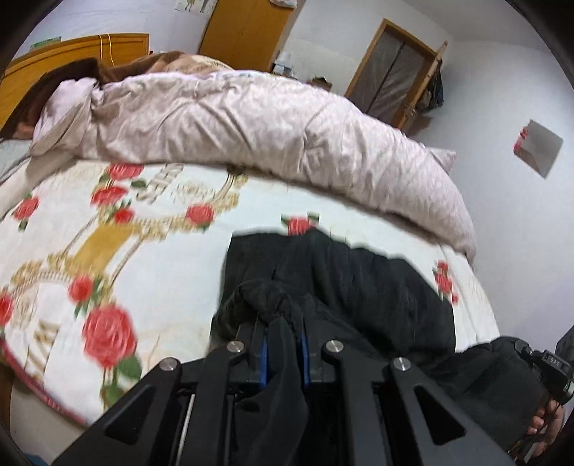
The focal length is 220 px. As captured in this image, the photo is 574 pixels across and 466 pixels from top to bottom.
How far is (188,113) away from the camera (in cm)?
48.5

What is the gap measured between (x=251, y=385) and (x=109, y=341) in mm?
294

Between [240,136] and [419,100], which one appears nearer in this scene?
[240,136]

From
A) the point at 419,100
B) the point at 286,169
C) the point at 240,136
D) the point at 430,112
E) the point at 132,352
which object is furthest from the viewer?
the point at 430,112

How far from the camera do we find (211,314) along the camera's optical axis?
313 millimetres

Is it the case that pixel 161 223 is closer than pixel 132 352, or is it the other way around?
pixel 132 352

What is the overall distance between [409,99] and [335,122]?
2.214 metres

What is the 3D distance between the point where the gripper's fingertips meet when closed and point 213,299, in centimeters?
23.5

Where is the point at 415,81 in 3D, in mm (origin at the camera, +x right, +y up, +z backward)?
(1807, 2268, -1985)

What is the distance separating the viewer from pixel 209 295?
33.4 cm

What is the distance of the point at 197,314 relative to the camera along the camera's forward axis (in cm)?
30.4

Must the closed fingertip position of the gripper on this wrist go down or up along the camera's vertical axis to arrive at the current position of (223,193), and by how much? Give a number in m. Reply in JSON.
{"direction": "up", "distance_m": 0.162}

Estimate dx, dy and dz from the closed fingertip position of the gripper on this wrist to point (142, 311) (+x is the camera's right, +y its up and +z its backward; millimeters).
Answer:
(-211, -63, -140)

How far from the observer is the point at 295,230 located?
0.509 m

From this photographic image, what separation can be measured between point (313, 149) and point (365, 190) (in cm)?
20.3

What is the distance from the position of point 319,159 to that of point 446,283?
0.570 meters

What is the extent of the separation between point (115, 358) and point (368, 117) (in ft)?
3.001

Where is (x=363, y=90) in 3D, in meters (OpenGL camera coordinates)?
(1.061, 2.074, -2.277)

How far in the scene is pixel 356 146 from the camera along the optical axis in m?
0.599

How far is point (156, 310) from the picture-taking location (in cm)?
28.0

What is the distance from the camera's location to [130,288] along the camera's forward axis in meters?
0.283

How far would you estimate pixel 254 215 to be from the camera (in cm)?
49.9

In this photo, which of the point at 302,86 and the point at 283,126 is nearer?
the point at 283,126

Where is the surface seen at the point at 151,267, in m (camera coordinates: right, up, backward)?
(-0.224, -0.036, -0.323)

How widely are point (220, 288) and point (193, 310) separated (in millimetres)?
63

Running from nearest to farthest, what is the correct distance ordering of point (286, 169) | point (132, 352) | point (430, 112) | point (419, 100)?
point (132, 352) → point (286, 169) → point (419, 100) → point (430, 112)

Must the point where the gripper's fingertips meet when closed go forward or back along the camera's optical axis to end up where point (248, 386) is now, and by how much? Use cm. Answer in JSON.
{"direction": "back", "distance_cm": 6.9}
